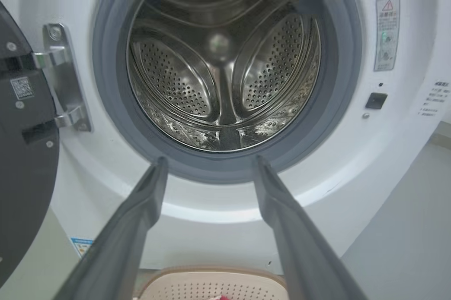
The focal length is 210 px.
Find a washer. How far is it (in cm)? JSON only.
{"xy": [384, 68], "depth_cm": 26.5}
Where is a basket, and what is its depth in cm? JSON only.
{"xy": [182, 286], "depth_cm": 43.3}
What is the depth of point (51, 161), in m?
0.271
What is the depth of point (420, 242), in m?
0.646
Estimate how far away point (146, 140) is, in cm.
33.4
